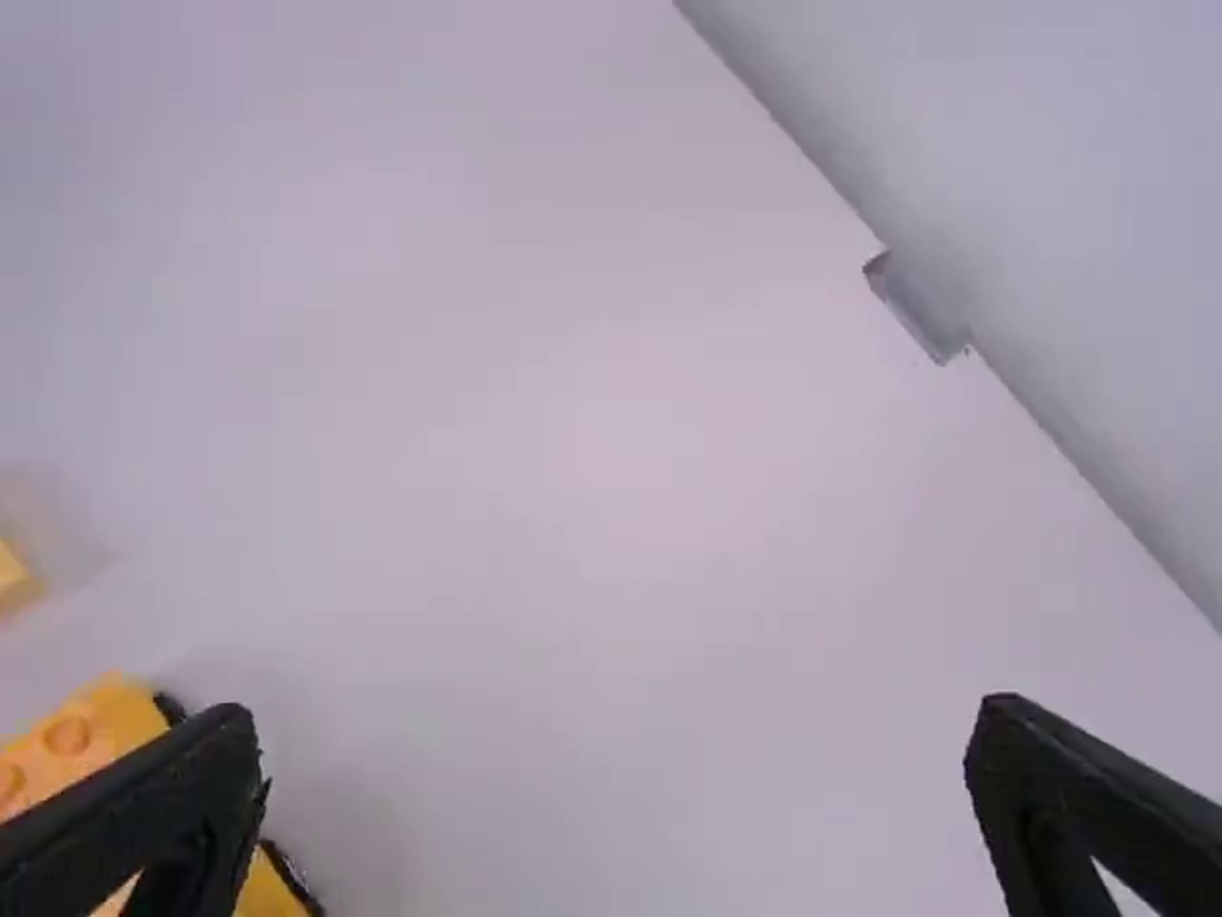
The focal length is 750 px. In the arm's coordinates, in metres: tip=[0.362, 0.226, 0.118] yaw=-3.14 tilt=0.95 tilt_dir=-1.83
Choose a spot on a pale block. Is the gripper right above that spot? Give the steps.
Pale block: at (18, 575)
Where the gripper would land: (447, 792)
Error right in the picture ≈ -0.119 m
Error up in the picture ≈ 0.050 m
Picture right, in the arm's axes = (cos(yaw), sin(yaw)) = (cos(-3.14), sin(-3.14)) = (-1.000, -0.002)
Picture up, in the arm's axes = (-sin(yaw), cos(yaw)) = (0.002, -1.000)
Move = error right · picture right + error up · picture up = -0.119 · (-1.000, -0.002) + 0.050 · (0.002, -1.000) = (0.119, -0.050) m
Target = tip + move = (0.362, 0.226) + (0.119, -0.050) = (0.481, 0.176) m
Distance to move = √(0.119² + (-0.050)²) = 0.129 m
Lined up (within 0.02 m)? 0.129 ≥ 0.02, so no
